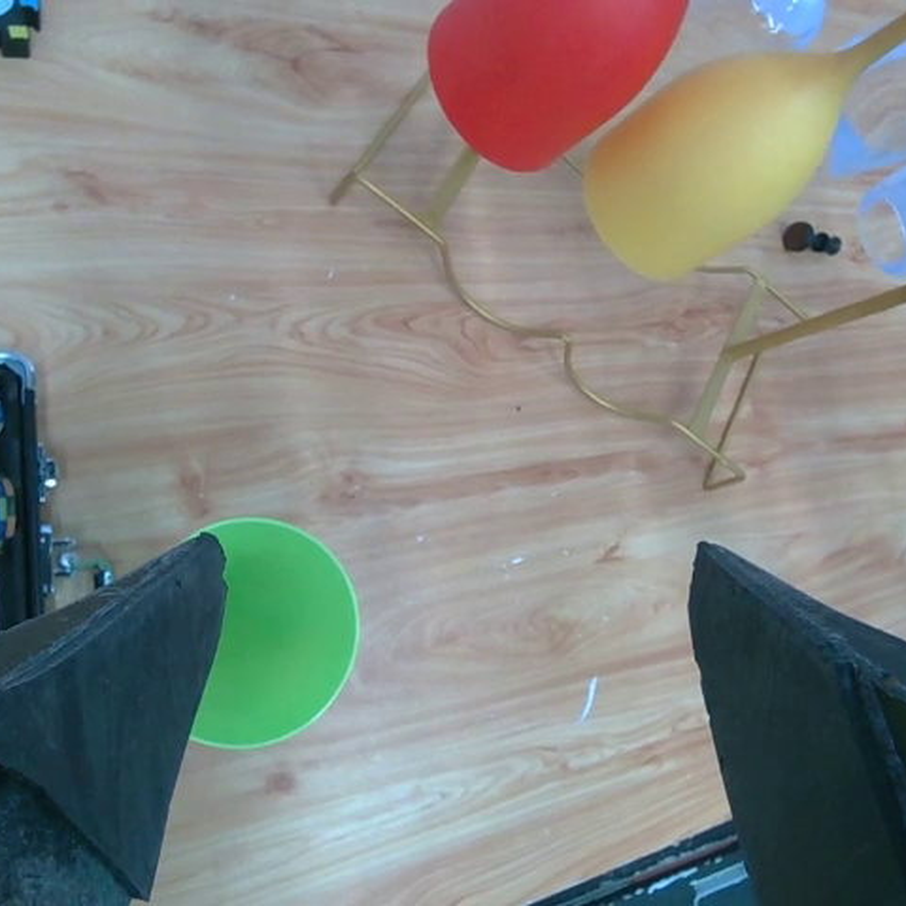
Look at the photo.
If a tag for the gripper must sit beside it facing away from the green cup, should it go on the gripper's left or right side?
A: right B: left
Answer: A
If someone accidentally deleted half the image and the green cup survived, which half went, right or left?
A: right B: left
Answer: A
